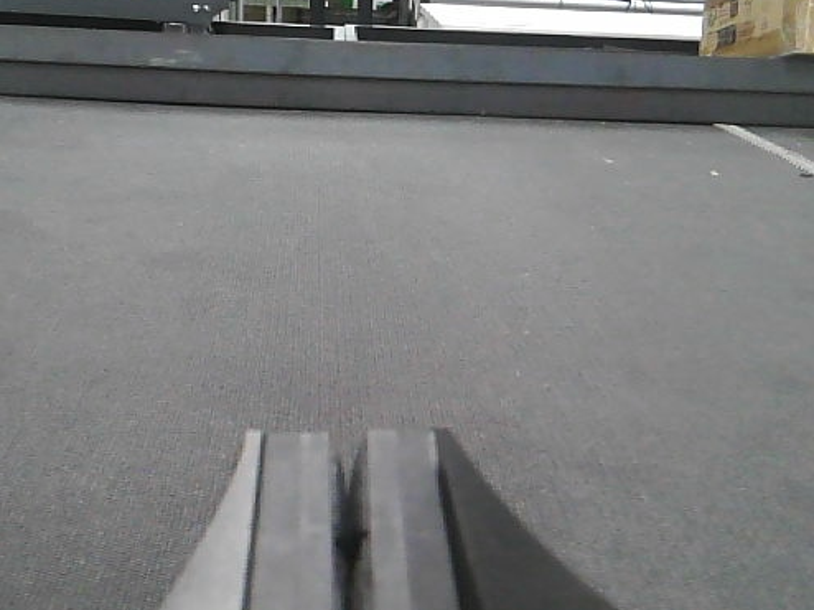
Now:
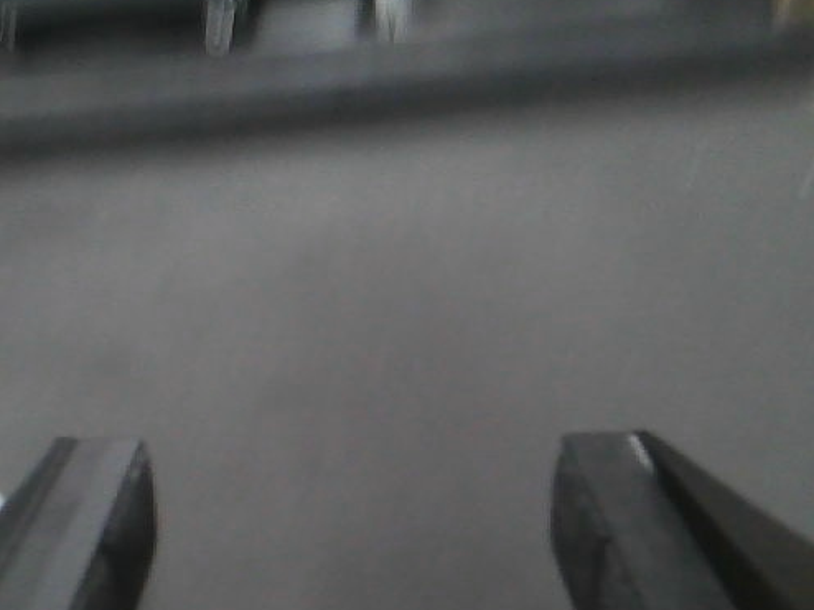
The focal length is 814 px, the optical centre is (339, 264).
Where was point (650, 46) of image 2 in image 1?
[576, 82]
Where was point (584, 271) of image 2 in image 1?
[495, 205]
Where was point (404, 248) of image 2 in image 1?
[328, 176]
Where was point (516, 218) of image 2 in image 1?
[438, 170]
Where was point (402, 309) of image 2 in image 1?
[319, 209]
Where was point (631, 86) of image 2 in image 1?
[557, 114]
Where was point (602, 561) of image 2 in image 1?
on the gripper
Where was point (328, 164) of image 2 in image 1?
[266, 124]
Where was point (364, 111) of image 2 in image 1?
[308, 96]
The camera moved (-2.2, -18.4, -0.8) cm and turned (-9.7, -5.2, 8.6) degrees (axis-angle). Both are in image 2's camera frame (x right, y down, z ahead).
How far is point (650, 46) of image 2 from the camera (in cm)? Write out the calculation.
Same point in image 1: (576, 82)
Lens distortion: small
With the camera's turn undone = (576, 82) rotated by (9.7, 5.2, -8.6) degrees = (631, -121)
Parallax in y = -121 - 46 = -167 px
Pixels from centre = -121 - 264 = -385 px
Depth = (focal length × move down - pixels from centre × move ahead) / parallax = (814 × (-18.4) - (-385) × (-0.8)) / (-167) = (-14977.6 - 308) / (-167) = -15285.6 / (-167) = 91.5 cm
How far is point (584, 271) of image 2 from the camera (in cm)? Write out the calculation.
Same point in image 1: (495, 205)
Lens distortion: small
With the camera's turn undone = (495, 205) rotated by (9.7, 5.2, -8.6) degrees = (557, 31)
Parallax in y = 31 - 271 = -240 px
Pixels from centre = 31 - 264 = -233 px
Depth = (focal length × move down - pixels from centre × move ahead) / parallax = (814 × (-18.4) - (-233) × (-0.8)) / (-240) = (-14977.6 - 186.4) / (-240) = -15164 / (-240) = 63.2 cm
